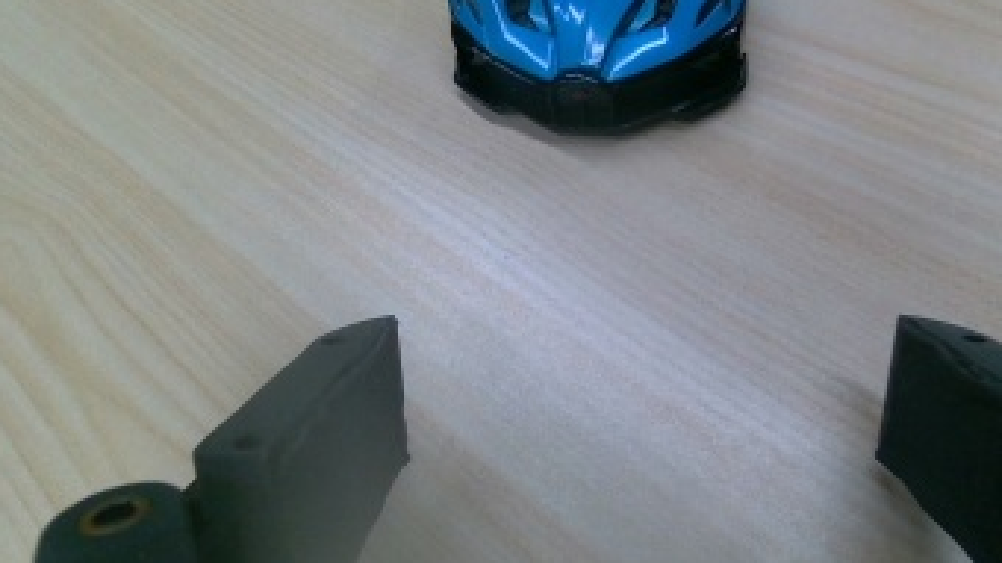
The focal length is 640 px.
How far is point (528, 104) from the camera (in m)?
0.14
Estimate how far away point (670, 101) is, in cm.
13.6
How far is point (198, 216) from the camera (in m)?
0.15
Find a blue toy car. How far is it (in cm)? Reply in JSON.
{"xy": [596, 39], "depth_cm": 13.2}
